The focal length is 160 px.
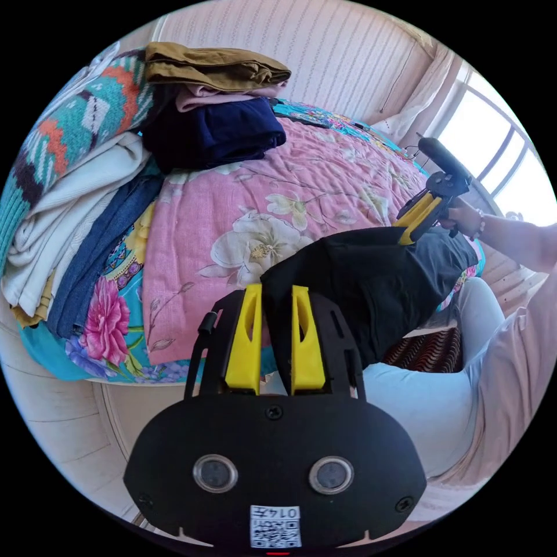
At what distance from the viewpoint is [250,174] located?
12.29 inches

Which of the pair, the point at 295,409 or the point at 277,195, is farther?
the point at 277,195

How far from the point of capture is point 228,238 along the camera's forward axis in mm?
245

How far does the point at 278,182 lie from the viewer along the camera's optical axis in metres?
0.319

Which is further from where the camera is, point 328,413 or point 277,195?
point 277,195

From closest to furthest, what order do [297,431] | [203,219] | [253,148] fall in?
[297,431]
[203,219]
[253,148]

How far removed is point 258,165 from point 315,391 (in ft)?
1.448

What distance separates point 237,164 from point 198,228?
21.3 centimetres

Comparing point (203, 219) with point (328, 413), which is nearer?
point (328, 413)

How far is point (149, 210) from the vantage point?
0.243 m

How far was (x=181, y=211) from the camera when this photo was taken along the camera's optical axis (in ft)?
0.827

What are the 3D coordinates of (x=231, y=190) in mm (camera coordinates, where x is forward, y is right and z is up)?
(284, -99, 184)

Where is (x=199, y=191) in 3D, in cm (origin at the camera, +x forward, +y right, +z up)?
(27.2, -16.3, 18.4)

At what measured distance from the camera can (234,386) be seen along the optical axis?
6.1cm

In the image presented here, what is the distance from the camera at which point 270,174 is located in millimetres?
326

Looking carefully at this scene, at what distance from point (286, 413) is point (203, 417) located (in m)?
0.030

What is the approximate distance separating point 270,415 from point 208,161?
0.446 m

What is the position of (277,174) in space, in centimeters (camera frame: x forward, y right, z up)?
(32.9, -1.1, 25.2)

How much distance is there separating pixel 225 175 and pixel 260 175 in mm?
77

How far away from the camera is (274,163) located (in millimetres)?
351

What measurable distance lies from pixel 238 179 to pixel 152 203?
19.0 centimetres

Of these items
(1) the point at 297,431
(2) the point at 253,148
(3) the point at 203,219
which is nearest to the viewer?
(1) the point at 297,431

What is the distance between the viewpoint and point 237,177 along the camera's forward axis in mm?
301
